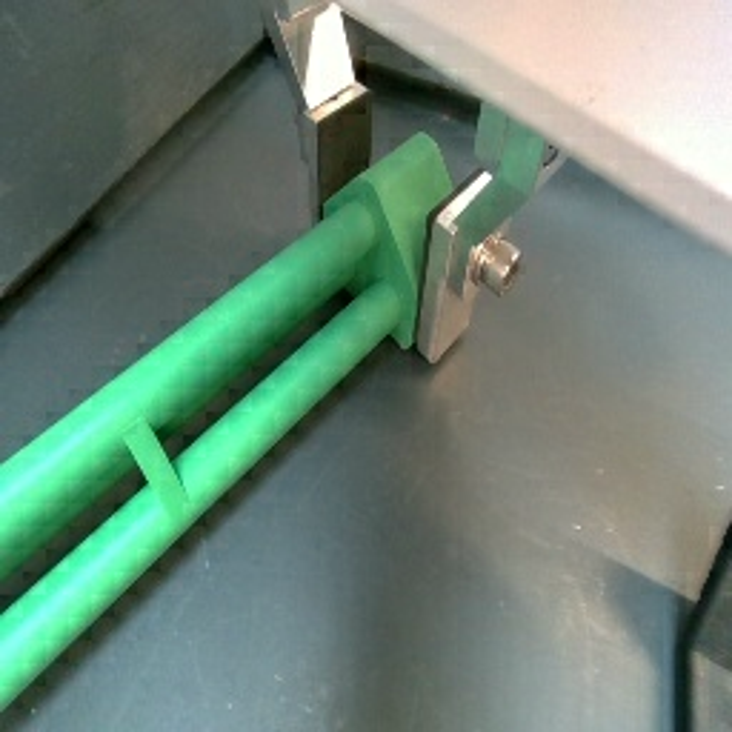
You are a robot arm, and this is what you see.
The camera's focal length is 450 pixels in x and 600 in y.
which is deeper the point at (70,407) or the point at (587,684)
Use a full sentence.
Comparing how far the point at (70,407) and the point at (587,684) are from the camera, the farther is the point at (70,407).
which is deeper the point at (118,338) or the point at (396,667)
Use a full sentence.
Comparing how far the point at (118,338) and the point at (396,667) are from the camera, the farther is the point at (118,338).
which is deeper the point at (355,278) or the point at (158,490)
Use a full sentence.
Comparing how far the point at (355,278) and the point at (158,490) are from the camera, the farther is the point at (355,278).
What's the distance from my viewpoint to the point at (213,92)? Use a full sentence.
The point at (213,92) has a depth from the camera of 207 millimeters.
